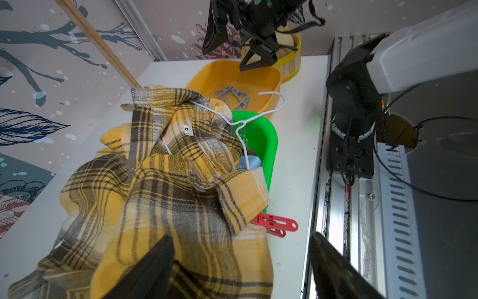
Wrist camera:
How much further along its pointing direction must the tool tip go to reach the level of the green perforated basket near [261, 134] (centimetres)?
About 20.0 cm, forward only.
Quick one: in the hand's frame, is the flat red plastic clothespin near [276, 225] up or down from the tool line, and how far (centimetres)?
It's 6.9 cm down in the gripper's frame.
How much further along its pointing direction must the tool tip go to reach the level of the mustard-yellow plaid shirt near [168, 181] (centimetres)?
About 7.8 cm, forward only.
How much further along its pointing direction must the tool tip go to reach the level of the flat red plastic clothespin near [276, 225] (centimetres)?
About 6.7 cm, forward only.
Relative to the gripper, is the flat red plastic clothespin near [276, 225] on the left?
no
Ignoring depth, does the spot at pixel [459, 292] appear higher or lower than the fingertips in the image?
In the image, the spot at pixel [459, 292] appears lower than the fingertips.
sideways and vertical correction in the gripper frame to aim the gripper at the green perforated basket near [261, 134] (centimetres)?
To line the gripper up with the green perforated basket near [261, 134] in its own frame, it should move 3.9 cm to the right and 2.5 cm down.
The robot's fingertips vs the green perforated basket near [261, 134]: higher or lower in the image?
In the image, the robot's fingertips appear lower than the green perforated basket near [261, 134].
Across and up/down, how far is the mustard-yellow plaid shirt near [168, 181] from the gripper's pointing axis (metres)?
The gripper should go 0.072 m to the left and 0.021 m down.
